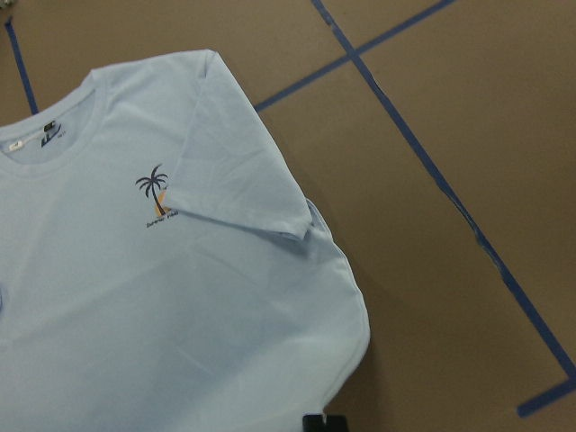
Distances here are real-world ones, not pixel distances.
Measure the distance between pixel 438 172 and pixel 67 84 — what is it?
0.499m

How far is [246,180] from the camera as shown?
47.3cm

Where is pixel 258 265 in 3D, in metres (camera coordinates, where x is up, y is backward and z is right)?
(-0.054, -0.442, -0.032)

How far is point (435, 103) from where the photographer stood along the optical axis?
0.457 meters

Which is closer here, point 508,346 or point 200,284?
point 508,346

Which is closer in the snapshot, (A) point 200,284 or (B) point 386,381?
(B) point 386,381

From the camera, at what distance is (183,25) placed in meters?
0.560

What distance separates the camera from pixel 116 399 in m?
0.428

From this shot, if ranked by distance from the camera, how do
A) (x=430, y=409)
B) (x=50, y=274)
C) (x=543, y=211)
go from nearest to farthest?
(x=430, y=409) → (x=543, y=211) → (x=50, y=274)

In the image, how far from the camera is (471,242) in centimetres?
40.8

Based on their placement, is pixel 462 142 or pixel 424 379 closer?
pixel 424 379

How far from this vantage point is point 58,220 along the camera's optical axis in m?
0.504

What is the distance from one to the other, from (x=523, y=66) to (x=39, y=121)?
0.601m

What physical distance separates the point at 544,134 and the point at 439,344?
23.9 centimetres

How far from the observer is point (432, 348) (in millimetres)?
387

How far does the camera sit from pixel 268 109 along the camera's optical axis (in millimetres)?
498

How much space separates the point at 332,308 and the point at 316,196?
121mm

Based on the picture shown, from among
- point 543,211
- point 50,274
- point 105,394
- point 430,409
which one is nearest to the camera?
point 430,409

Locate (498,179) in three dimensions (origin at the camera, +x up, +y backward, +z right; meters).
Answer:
(0.036, -0.420, 0.211)

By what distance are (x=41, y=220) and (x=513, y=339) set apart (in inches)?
21.00

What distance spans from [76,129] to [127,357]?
0.989 ft

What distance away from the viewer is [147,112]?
0.529m

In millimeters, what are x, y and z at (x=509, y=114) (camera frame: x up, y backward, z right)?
(105, -438, 232)
